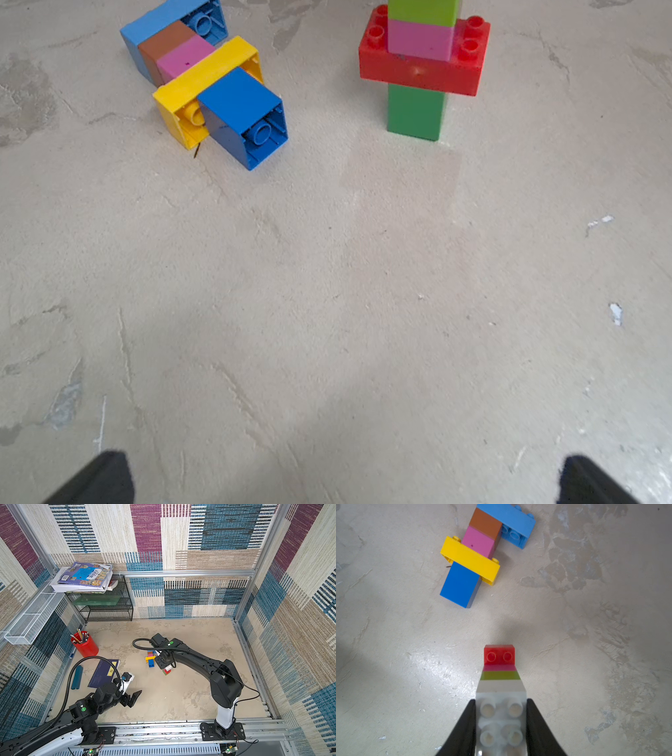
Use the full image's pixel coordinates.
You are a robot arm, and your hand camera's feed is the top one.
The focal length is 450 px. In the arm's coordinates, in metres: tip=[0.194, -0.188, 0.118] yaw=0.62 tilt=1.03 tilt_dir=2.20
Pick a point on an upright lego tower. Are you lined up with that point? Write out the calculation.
Upright lego tower: at (416, 59)
Where the gripper would land, going straight down: (353, 496)
Offset right in the image ≈ 0.033 m
Offset up in the image ≈ 0.175 m
Image right, in the arm's axes = (cos(yaw), sin(yaw)) = (cos(0.62), sin(0.62)) = (0.814, 0.581)
Image up, in the arm's axes = (-sin(yaw), cos(yaw)) = (-0.581, 0.814)
Move = offset right · image right + offset up · image up = 0.033 · (0.814, 0.581) + 0.175 · (-0.581, 0.814) = (-0.075, 0.162) m
Target = tip + move = (0.194, -0.188) + (-0.075, 0.162) = (0.119, -0.026) m
Length of the move = √((-0.075)² + 0.162²) = 0.179 m
Lined up (within 0.02 m)? 0.179 ≥ 0.02, so no
